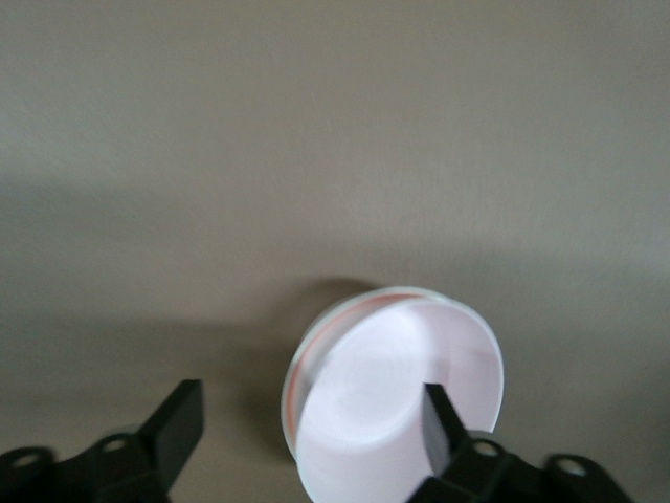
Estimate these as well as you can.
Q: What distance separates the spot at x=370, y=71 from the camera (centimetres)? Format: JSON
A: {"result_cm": 22.9}
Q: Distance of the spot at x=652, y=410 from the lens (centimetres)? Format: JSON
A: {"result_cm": 30.0}
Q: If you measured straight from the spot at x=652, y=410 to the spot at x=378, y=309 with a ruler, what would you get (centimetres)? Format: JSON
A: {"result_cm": 25.3}
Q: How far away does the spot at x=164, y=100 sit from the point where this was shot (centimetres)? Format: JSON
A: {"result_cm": 20.7}
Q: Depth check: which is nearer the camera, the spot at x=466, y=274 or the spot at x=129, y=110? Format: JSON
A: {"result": "spot at x=129, y=110"}
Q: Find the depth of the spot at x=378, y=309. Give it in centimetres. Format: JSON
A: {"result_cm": 19.8}
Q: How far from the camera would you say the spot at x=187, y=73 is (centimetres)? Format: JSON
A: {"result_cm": 20.8}
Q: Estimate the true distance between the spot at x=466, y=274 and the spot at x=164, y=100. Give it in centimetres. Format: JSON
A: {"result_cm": 19.8}
